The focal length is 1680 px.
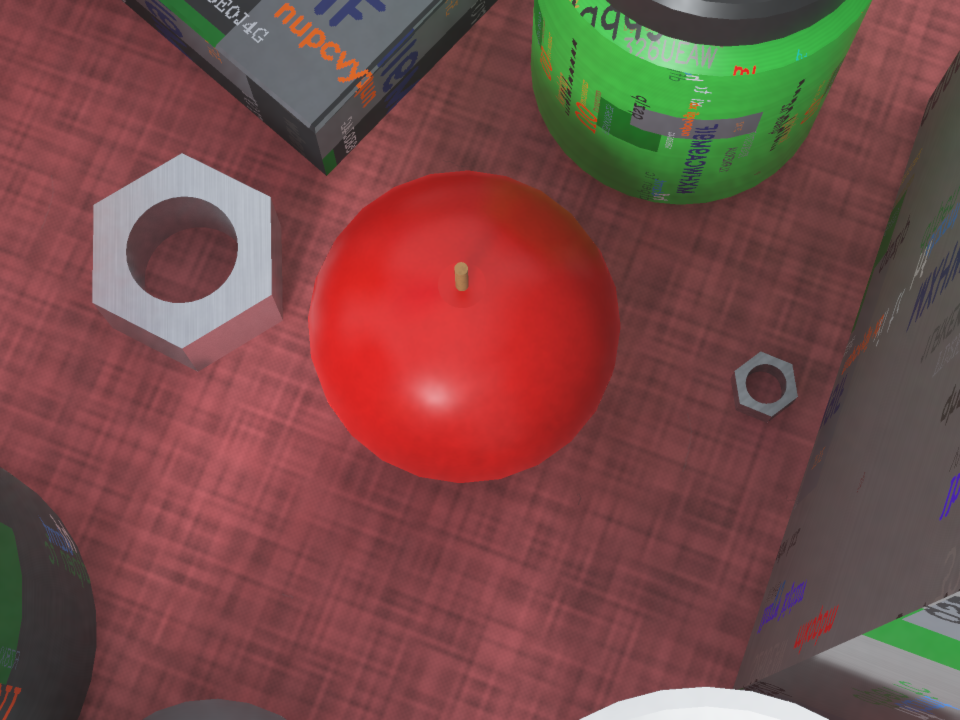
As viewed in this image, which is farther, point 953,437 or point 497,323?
point 497,323

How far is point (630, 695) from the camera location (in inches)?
14.14

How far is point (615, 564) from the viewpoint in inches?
14.42

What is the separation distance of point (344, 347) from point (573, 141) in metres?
0.080

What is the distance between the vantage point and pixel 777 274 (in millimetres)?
383

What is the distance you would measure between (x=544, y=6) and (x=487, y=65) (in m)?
0.059

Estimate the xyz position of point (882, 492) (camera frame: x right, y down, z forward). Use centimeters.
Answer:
(6.2, 2.0, 25.8)

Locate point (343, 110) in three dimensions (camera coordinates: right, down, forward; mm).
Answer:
(-30, -54, 368)

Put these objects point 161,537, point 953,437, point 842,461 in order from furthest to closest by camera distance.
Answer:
point 161,537
point 842,461
point 953,437

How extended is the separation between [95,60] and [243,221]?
65 millimetres

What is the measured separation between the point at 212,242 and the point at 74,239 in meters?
0.032

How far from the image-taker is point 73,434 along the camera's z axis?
374mm

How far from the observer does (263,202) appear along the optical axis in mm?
366

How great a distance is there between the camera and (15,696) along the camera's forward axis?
304 mm

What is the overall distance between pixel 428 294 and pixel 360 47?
0.246ft

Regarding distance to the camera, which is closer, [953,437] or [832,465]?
[953,437]

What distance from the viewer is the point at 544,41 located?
0.351 m

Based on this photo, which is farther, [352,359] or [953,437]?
[352,359]

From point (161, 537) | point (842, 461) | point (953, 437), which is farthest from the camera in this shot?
point (161, 537)

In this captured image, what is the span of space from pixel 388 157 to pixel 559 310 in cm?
8.4

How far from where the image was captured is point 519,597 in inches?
14.35

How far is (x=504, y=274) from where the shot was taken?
12.67 inches

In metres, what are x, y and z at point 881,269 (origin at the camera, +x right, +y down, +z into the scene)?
(0.087, -0.020, 0.364)
